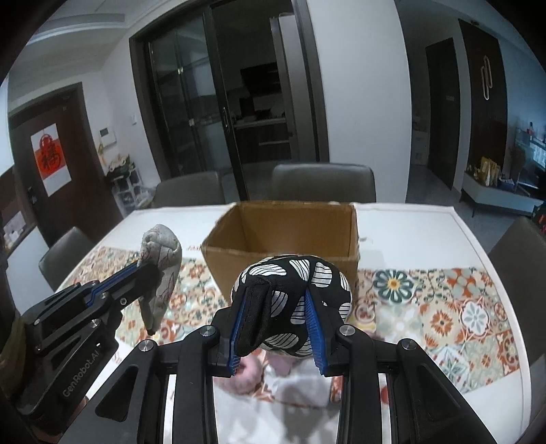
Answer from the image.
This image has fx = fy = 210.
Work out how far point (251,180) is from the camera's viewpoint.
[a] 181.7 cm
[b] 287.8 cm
b
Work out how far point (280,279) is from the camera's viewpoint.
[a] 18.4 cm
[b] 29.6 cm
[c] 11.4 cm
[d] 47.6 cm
c
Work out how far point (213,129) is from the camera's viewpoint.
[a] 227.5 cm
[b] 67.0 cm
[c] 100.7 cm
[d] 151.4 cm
d
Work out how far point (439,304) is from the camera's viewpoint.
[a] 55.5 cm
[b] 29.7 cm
b
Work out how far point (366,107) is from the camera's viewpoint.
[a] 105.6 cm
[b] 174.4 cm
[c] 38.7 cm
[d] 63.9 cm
a
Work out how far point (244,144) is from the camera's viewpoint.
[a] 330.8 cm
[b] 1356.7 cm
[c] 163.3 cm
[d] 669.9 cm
a
